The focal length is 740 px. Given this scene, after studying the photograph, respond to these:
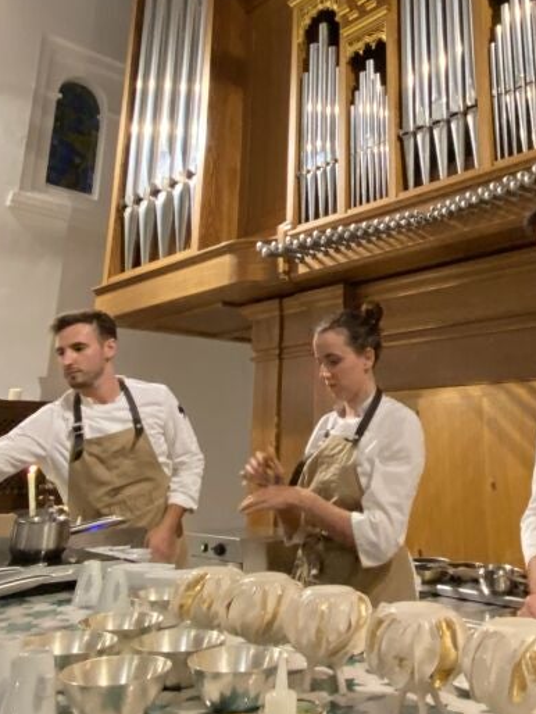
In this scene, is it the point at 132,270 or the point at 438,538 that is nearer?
the point at 438,538

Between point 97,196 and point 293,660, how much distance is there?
614 cm

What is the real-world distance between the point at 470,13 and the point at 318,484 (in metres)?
2.28

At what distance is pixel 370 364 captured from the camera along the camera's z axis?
2.47 meters

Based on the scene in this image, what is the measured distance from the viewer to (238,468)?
23.1ft

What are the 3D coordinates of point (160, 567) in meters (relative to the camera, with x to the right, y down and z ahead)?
(-0.26, 0.51, 2.00)

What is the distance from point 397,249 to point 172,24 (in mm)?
3025

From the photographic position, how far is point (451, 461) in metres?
3.67

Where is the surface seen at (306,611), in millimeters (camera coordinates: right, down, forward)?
(65, 377, 1196)

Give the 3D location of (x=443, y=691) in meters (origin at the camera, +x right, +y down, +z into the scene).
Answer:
(0.29, 0.53, 1.27)

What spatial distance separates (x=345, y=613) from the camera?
117cm

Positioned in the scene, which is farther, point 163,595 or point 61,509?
point 61,509

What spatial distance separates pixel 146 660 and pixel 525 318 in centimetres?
249

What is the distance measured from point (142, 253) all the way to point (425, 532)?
2.53m

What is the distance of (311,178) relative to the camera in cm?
397

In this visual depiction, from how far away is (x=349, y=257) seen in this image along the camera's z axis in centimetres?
360

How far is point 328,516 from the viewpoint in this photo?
2.10 meters

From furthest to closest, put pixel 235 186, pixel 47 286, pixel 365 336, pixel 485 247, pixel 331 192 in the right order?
pixel 47 286 > pixel 235 186 > pixel 331 192 > pixel 485 247 > pixel 365 336

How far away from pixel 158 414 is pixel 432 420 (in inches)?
52.7

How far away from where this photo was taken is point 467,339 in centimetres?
351

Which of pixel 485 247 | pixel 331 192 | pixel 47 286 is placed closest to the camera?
pixel 485 247

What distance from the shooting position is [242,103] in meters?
4.78
